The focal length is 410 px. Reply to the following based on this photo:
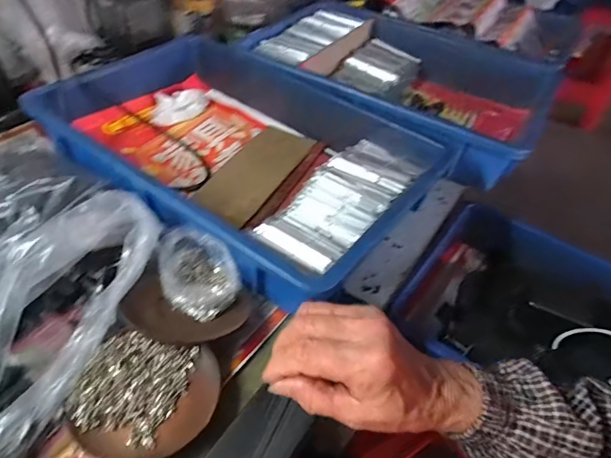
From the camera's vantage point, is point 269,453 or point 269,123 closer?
point 269,453

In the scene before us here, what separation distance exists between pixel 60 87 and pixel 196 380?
0.39m

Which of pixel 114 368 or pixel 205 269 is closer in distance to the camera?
pixel 114 368

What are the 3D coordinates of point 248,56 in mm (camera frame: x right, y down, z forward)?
(-86, -247, 617)

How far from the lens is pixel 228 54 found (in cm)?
62.6

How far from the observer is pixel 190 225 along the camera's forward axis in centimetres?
38.3

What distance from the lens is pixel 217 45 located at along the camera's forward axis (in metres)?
0.64

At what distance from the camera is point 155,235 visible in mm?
374

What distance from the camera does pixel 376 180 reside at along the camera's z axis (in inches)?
19.36

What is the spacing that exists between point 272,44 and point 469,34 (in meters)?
0.35

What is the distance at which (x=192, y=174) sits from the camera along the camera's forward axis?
0.51 m

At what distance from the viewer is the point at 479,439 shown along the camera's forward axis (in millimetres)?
259

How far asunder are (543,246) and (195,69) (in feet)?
1.93

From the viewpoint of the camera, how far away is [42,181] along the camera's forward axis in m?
0.41

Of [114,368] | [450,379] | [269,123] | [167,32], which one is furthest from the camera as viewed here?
[167,32]

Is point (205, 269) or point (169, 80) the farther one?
point (169, 80)

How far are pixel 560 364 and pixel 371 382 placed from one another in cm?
41.9

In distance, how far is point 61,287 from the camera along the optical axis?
35.5cm

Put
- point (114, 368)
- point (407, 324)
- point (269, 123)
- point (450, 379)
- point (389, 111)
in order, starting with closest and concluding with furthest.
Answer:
1. point (450, 379)
2. point (114, 368)
3. point (407, 324)
4. point (389, 111)
5. point (269, 123)

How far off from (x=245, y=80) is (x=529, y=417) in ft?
1.82

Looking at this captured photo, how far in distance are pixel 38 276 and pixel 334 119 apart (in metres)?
0.41

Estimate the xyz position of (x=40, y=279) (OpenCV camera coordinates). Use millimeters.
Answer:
(-235, 45, 338)

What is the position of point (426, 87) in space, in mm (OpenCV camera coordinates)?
(222, -260, 821)
